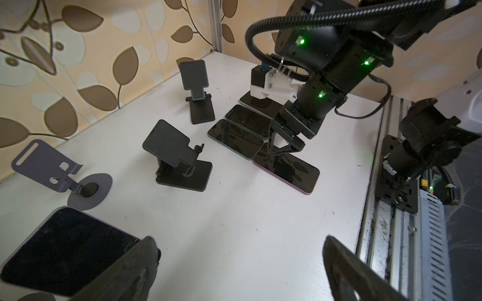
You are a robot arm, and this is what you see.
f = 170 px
Would the purple-edged phone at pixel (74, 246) sit on the right once the photo is rotated through 180 degrees? Return JSON.
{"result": "yes"}
If a plan requires the purple-edged phone to be left of the gripper in the camera view, is that requirement met? Return JSON.
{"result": "yes"}
